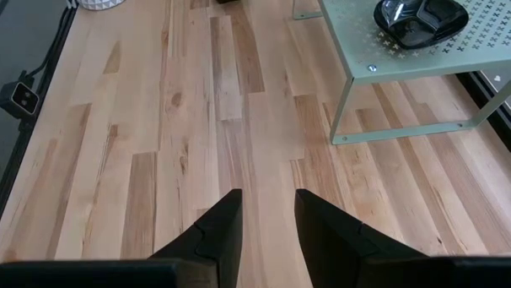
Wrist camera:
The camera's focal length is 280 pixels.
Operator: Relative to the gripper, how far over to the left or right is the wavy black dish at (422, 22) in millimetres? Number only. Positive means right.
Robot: 175
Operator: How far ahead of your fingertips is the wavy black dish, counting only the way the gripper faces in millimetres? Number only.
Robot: 222
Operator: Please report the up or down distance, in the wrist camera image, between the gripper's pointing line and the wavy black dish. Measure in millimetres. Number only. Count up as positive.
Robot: 83
